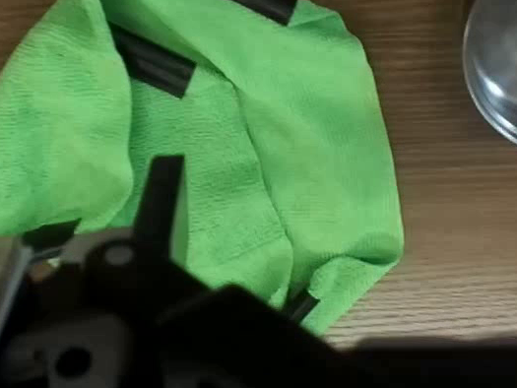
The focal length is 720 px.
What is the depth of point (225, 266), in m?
0.35
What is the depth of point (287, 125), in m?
0.32
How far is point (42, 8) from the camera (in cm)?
32.5
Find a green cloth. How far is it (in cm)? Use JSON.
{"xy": [290, 226], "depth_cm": 35.0}
